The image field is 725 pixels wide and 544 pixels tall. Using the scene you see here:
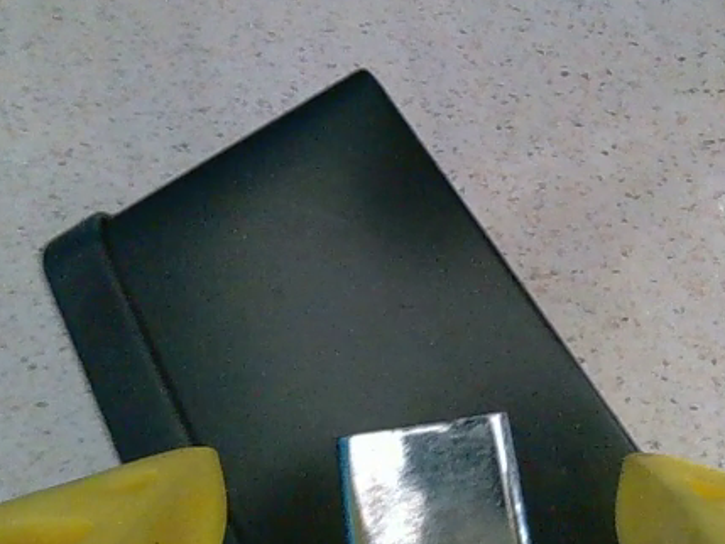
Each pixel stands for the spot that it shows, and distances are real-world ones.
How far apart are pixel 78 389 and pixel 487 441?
0.930 feet

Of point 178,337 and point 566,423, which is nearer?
point 566,423

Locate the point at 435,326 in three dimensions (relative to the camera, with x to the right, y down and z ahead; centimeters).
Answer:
(1.4, 1.1, 12.9)

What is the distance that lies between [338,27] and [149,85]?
0.369 ft

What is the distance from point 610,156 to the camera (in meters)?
0.31

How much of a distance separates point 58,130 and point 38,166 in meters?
0.02

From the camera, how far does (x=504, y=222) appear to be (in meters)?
0.31

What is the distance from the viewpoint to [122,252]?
148mm

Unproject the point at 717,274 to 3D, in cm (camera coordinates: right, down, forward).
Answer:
(15.9, 0.1, 28.3)

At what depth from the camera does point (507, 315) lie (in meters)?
0.13

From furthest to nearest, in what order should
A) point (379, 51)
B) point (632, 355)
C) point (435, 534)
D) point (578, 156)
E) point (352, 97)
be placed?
point (379, 51), point (578, 156), point (632, 355), point (352, 97), point (435, 534)

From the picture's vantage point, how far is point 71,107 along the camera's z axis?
384mm

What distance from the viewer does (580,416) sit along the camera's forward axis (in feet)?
0.39

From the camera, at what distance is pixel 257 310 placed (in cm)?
13.8

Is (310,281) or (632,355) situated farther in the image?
(632,355)

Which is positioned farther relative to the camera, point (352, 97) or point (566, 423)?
point (352, 97)

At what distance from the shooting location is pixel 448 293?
13.0cm

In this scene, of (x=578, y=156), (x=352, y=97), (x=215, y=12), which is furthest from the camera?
(x=215, y=12)

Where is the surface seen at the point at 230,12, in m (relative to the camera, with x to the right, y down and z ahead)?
(-0.076, -0.149, 0.378)

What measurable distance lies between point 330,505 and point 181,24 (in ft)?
1.10

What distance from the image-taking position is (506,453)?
0.10m

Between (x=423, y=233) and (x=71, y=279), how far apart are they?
77 mm

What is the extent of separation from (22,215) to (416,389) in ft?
1.04
